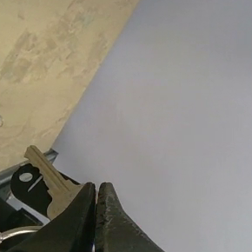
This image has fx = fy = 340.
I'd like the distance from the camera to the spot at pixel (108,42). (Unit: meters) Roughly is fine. Approximately 0.78 meters.
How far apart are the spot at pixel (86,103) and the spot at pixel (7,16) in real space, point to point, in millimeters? Approximately 501 millimeters.
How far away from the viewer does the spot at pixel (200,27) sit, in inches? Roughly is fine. Approximately 32 inches.
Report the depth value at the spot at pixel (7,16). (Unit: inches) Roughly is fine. Approximately 16 inches.
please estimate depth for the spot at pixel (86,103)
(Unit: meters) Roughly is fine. Approximately 0.89 meters.
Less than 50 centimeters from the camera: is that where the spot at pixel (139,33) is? No.
